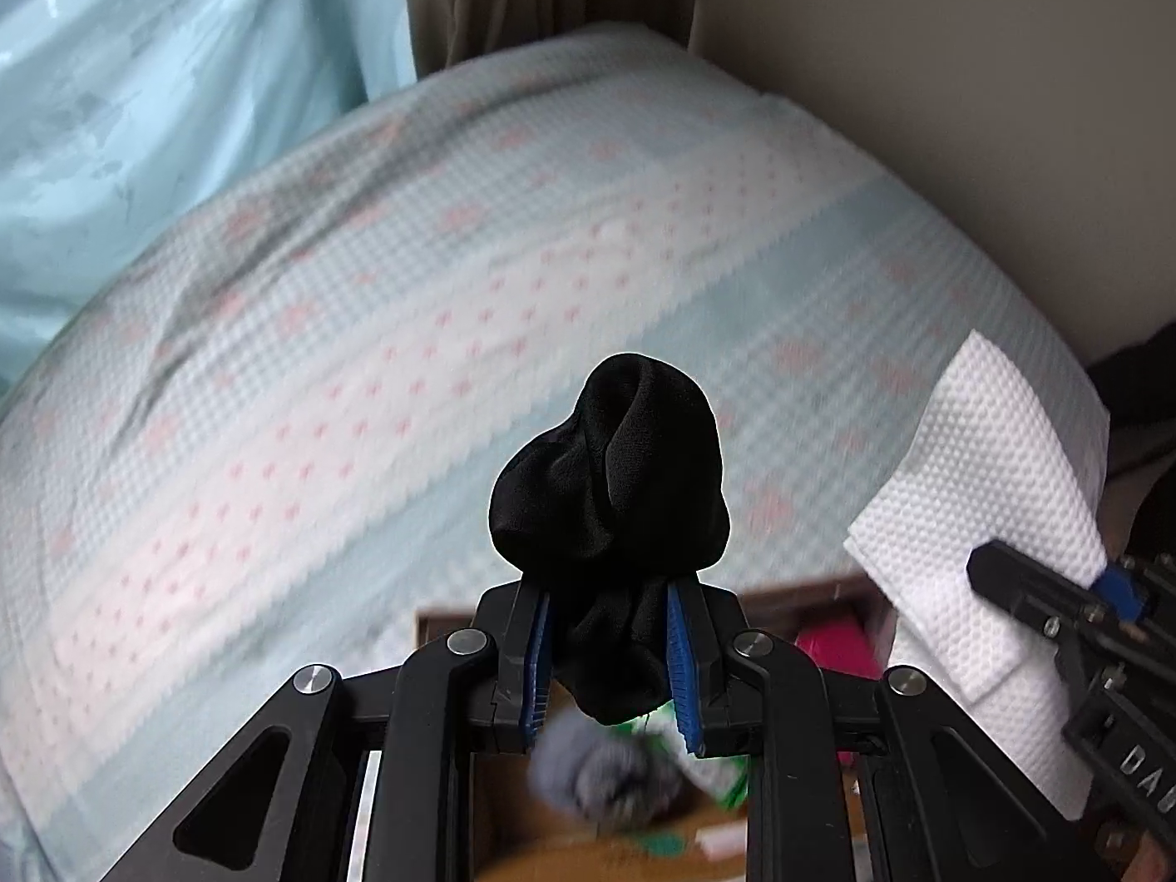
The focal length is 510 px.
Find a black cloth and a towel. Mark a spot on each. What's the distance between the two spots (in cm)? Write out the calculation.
Black cloth: pixel (608, 507), depth ~ 9.5 cm
Towel: pixel (982, 473), depth ~ 13.1 cm
Gap in the image plane ~ 11.8 cm
Depth gap = 13.1 - 9.5 = 3.6 cm
Straight-line distance = sqrt(gap in the image plane**2 + depth gap**2) = sqrt(11.8**2 + 3.6**2) = 12.3 cm
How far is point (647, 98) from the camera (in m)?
0.63
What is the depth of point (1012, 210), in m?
0.57
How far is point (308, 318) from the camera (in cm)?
43.4
